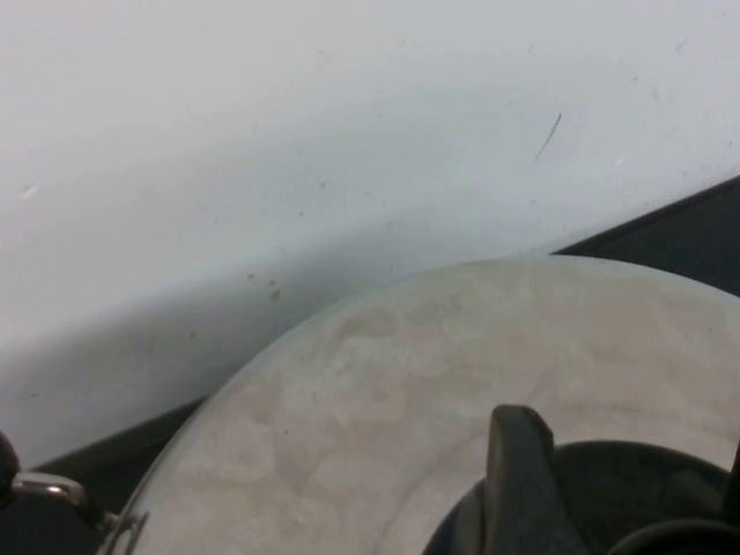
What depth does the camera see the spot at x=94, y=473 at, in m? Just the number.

0.334

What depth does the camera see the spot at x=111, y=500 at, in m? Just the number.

0.325

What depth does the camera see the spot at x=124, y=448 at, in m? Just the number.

0.343

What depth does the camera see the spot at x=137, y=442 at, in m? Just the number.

0.345

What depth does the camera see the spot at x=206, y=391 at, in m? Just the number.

0.385

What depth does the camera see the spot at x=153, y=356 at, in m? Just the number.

0.346

